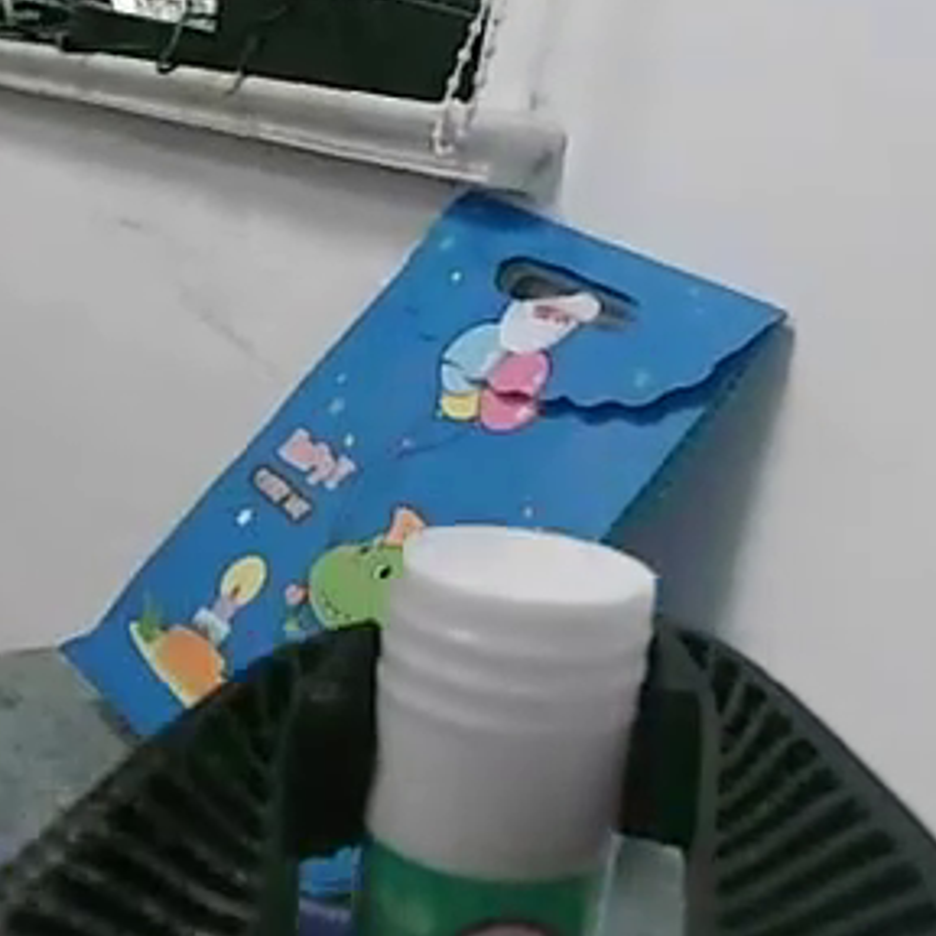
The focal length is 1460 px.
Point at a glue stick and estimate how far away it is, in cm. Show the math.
Pixel: (511, 654)
Edges: (368, 831), (606, 865)
Size in the image = √((606 − 368)² + (865 − 831)²) = 240 px
Physical size ≈ 1.9 cm
Depth = focal length × physical size ÷ size in the image = 1460 × 1.9 ÷ 240 = 11.6 cm
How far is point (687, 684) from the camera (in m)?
0.116
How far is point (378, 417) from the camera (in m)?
0.581
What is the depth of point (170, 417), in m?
0.831
